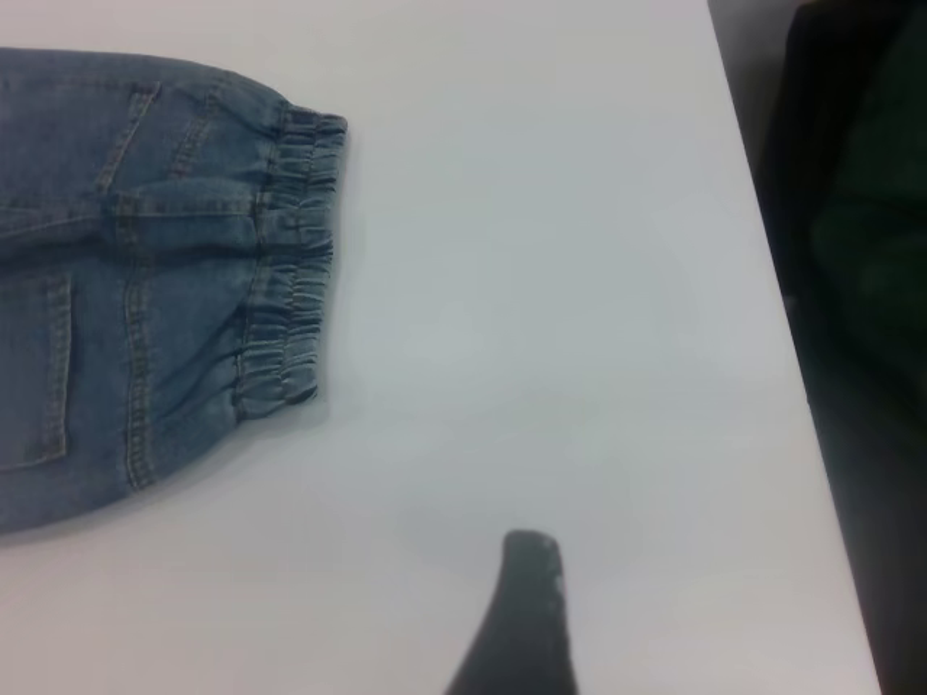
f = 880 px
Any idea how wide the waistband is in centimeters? 4.1 cm.
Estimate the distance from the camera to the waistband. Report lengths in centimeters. 52.1 cm.
